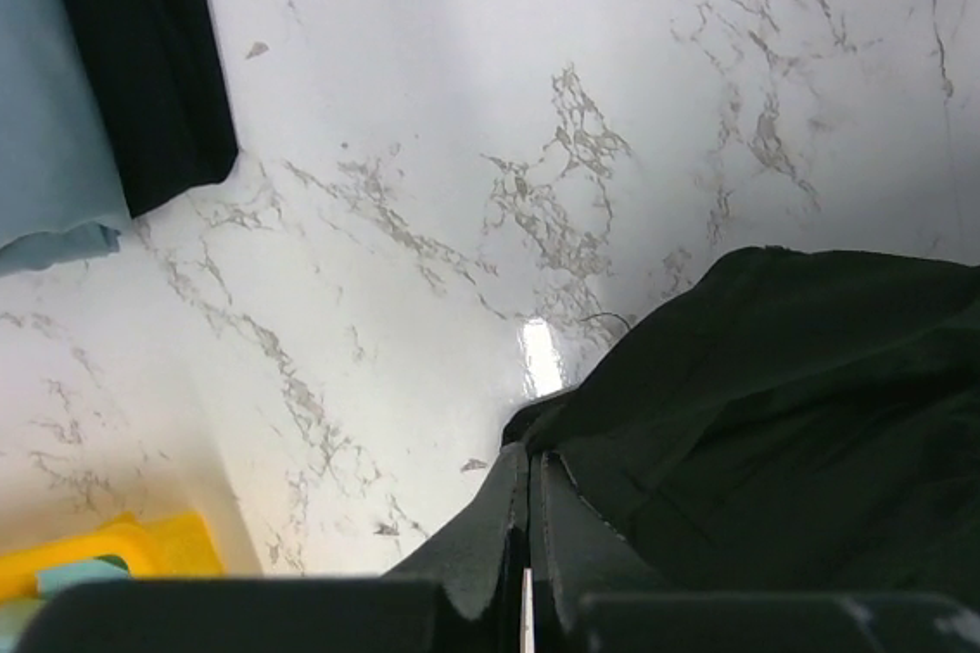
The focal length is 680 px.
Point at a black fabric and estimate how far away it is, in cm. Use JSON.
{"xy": [139, 14], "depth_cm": 31.3}
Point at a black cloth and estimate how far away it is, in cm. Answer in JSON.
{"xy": [833, 420], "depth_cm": 30.3}
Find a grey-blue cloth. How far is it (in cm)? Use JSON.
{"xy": [50, 204], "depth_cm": 29.3}
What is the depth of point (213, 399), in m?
0.367
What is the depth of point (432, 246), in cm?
32.8
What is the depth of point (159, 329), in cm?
36.4
